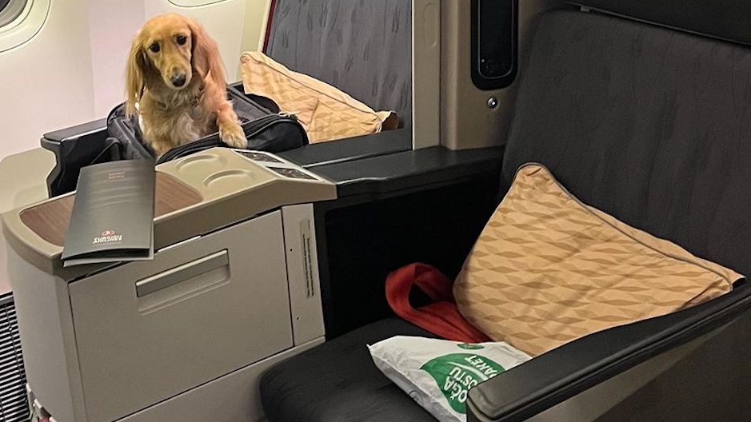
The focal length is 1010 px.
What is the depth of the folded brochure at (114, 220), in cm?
182.3
